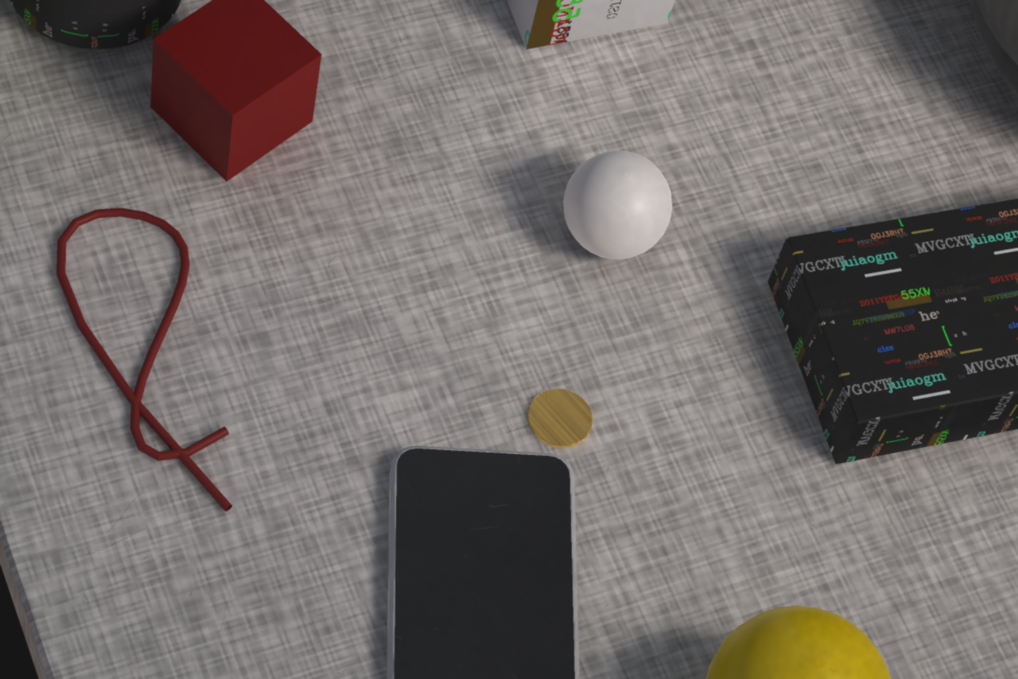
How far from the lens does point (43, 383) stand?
1.00m

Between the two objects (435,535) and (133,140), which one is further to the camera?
(133,140)

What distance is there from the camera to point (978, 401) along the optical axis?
1017 mm

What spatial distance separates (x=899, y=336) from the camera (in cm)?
102.5

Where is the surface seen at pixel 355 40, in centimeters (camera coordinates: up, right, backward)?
(12.3, -6.3, -110.2)

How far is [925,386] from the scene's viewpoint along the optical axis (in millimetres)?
1015

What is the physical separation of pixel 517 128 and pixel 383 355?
12.3 centimetres

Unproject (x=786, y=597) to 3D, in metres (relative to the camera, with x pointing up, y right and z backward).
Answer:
(-0.097, 0.104, -1.001)

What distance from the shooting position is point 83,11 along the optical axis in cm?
105.2

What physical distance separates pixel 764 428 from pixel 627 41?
0.615 ft

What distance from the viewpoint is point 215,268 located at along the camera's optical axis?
103.7 cm

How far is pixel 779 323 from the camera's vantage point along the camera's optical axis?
106.1cm

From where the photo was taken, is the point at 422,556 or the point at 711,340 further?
the point at 711,340

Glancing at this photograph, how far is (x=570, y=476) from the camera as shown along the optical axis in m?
1.00

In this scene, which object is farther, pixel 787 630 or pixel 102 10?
pixel 102 10

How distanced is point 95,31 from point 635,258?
0.23 meters

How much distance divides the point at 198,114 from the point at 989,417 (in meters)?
0.33
